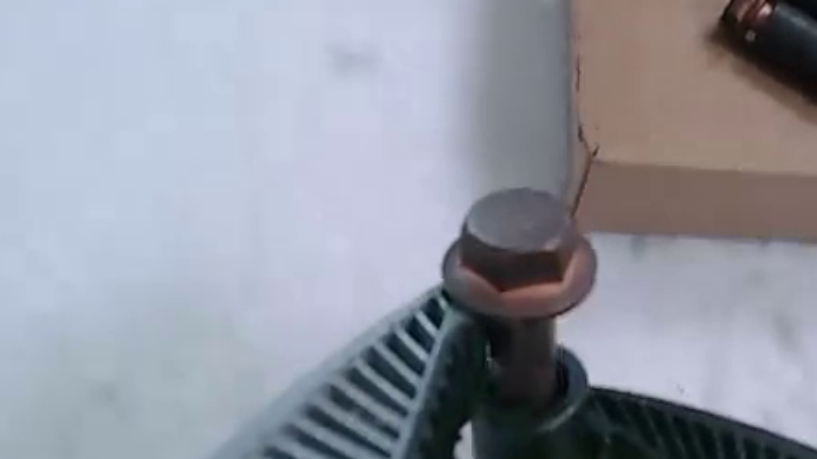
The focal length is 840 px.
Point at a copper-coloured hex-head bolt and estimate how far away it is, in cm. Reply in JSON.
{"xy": [520, 264], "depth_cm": 10.6}
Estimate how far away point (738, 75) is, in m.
0.269
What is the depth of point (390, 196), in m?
0.233
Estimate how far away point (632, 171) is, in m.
0.202
